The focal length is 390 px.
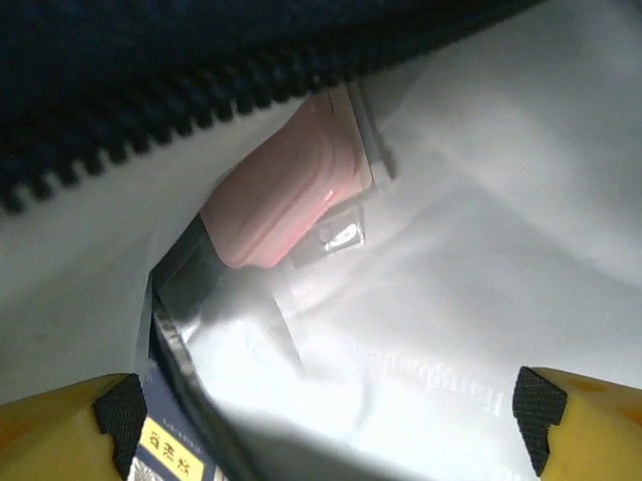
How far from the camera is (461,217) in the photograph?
0.203 metres

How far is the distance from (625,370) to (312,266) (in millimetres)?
170

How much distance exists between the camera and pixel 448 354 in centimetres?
21.0

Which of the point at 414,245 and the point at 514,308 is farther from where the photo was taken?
the point at 414,245

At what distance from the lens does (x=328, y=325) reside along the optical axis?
25.6 centimetres

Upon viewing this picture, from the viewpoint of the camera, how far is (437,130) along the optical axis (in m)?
0.209

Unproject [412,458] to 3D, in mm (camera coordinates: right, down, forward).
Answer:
(51, 127, 225)

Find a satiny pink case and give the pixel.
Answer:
[281,190]

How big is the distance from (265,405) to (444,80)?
25.1 centimetres

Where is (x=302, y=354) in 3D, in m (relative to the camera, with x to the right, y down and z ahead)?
(-0.015, 0.079, 0.270)

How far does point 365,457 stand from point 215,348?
0.473 ft

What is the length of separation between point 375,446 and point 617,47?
0.240 metres

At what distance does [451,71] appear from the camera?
0.203m

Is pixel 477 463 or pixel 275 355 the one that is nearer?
pixel 477 463

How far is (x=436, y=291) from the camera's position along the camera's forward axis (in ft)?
0.698

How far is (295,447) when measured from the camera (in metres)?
0.278

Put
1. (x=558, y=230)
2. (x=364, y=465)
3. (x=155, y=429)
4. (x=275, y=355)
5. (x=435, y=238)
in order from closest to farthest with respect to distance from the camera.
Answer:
(x=558, y=230)
(x=435, y=238)
(x=364, y=465)
(x=275, y=355)
(x=155, y=429)

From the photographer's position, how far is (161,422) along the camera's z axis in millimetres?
359
